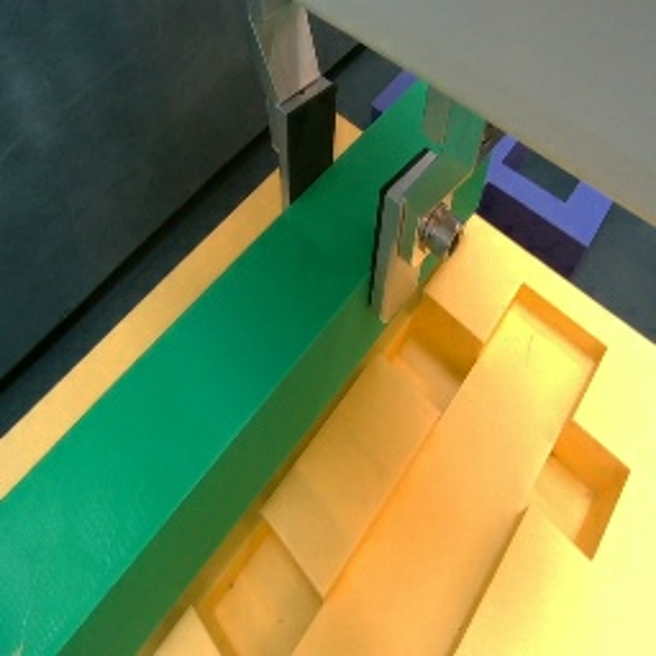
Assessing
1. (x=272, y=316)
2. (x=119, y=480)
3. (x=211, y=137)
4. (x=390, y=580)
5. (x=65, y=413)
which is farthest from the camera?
(x=211, y=137)

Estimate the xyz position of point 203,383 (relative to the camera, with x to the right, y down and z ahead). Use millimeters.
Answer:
(-33, 11, 112)

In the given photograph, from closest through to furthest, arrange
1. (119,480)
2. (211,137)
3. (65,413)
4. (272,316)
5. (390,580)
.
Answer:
(119,480)
(272,316)
(390,580)
(65,413)
(211,137)

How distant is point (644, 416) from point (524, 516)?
0.200ft

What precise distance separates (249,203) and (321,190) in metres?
0.085

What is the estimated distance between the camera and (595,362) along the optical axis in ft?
0.580

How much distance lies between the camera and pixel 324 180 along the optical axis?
0.476 ft

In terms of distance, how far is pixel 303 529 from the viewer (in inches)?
5.84

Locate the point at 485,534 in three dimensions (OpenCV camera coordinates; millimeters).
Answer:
(63, 58, 153)

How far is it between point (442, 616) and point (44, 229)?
265 millimetres

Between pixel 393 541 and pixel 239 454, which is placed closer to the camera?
pixel 239 454

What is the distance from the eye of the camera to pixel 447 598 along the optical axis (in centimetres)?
14.5

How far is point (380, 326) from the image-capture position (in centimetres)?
15.2

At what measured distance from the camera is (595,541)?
0.144 metres

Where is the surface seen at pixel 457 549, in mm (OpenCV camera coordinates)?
(52, 62, 151)

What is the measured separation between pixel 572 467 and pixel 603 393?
27mm

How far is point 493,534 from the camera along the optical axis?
152mm

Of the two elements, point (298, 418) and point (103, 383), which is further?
point (103, 383)

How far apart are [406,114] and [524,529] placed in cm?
12.6

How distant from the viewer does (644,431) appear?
155mm

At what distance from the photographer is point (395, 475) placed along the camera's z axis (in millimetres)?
154

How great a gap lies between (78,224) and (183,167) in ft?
0.242

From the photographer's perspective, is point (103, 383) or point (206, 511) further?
point (103, 383)
